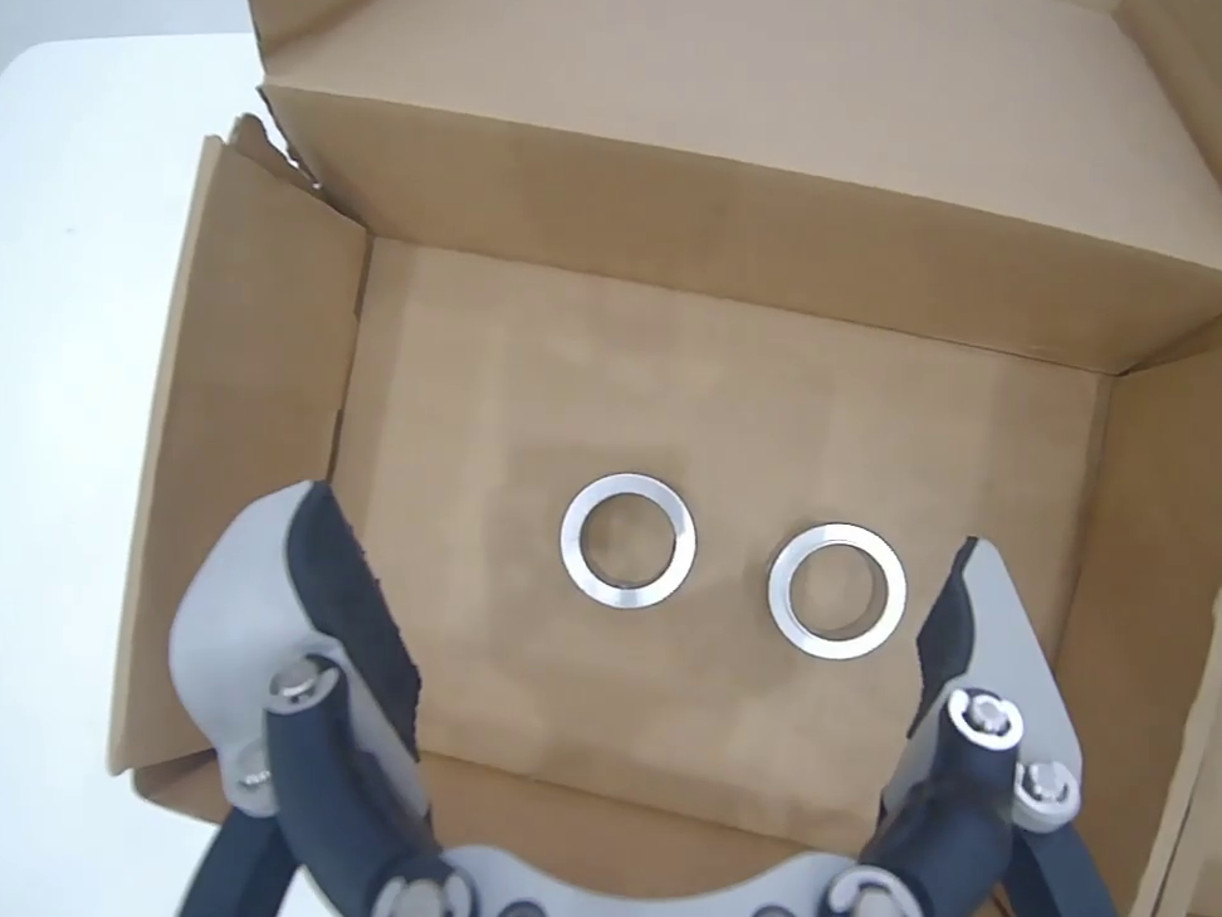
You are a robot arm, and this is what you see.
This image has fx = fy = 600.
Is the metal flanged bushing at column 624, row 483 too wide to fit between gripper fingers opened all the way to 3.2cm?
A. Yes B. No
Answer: A. Yes
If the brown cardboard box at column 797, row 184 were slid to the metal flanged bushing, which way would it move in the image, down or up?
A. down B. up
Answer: A. down
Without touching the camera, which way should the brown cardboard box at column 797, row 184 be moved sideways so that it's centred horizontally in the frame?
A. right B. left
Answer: B. left
